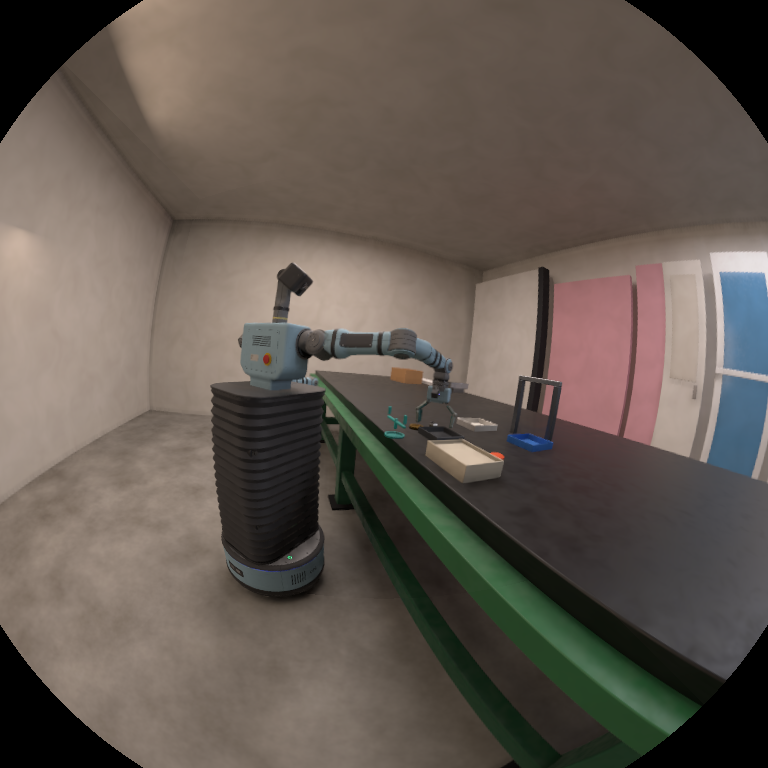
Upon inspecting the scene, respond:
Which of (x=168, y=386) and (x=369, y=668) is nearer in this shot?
(x=369, y=668)

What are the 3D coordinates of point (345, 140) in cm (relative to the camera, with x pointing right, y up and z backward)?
(-33.0, 208.6, -166.8)

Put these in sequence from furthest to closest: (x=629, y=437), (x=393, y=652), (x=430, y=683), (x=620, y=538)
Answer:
(x=629, y=437) → (x=393, y=652) → (x=430, y=683) → (x=620, y=538)

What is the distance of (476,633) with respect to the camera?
0.786 meters

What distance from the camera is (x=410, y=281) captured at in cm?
423.3

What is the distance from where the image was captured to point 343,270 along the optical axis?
151.58 inches

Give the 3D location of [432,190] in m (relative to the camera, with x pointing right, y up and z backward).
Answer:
(0.517, 2.063, -2.376)

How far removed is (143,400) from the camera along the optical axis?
113.39 inches

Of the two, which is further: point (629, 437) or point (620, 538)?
point (629, 437)

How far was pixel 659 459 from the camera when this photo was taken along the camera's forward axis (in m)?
0.701

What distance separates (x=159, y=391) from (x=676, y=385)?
624.6 cm

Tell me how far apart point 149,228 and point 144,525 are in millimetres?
3525

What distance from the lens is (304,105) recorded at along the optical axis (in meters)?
1.204

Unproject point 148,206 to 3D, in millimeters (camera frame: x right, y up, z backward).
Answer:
(-2977, 2244, -1995)

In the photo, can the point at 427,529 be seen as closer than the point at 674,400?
Yes

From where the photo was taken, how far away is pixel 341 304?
12.857 feet

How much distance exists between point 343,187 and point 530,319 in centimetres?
290.9

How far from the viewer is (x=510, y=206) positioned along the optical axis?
2348mm

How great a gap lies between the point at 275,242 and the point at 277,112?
2.332m

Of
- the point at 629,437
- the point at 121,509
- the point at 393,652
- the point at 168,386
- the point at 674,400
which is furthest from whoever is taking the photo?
the point at 168,386

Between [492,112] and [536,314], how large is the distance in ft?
8.662

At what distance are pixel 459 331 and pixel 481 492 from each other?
4.453m

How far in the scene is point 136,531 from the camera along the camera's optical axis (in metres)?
0.951
